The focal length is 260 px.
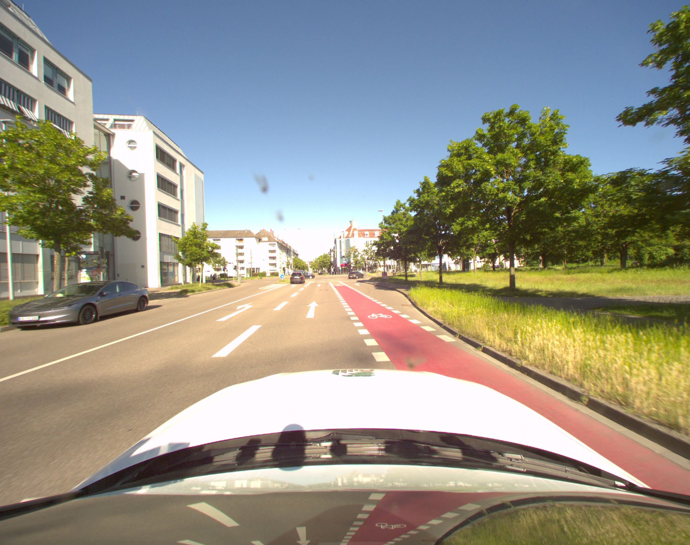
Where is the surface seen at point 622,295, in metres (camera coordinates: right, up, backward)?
(10.46, -0.94, -9.89)

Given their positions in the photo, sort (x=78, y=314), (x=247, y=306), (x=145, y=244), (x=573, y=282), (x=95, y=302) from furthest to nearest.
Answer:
(x=145, y=244) > (x=573, y=282) > (x=247, y=306) > (x=95, y=302) > (x=78, y=314)

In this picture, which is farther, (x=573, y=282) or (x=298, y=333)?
(x=573, y=282)

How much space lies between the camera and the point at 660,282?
41.5 ft

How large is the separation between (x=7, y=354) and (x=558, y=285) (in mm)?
20509

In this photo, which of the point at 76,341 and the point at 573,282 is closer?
the point at 76,341

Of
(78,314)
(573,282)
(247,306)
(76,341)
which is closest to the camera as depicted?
(76,341)

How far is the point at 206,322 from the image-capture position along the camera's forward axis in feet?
27.2

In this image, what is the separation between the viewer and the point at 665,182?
6.27 metres

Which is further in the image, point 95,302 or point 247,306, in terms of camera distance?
point 247,306

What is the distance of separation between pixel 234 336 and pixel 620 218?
10.8 m

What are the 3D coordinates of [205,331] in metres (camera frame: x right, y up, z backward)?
(-3.99, -1.65, -7.13)

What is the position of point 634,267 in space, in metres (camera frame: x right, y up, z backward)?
(23.45, 0.27, -21.29)

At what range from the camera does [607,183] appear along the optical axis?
22.2ft

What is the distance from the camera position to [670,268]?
1837 cm

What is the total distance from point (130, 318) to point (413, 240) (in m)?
17.4

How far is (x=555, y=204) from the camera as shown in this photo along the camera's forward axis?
11099mm

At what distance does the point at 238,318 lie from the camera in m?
9.03

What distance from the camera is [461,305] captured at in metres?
8.17

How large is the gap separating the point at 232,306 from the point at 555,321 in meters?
12.4

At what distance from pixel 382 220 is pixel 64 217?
2507 centimetres

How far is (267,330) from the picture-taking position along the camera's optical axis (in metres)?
7.16

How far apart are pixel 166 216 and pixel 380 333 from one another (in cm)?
3754
